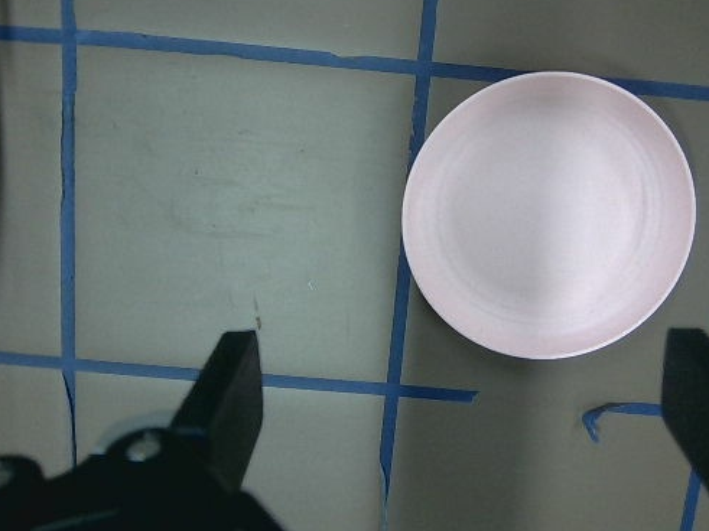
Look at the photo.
Along the direction of approach, how far does the plate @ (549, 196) lie ahead of the tips (inches)? Just the number.
Answer:
12.4
sideways move needed to align with the plate (inches)? Just the number. Count right as positive.
Answer:
+3.0
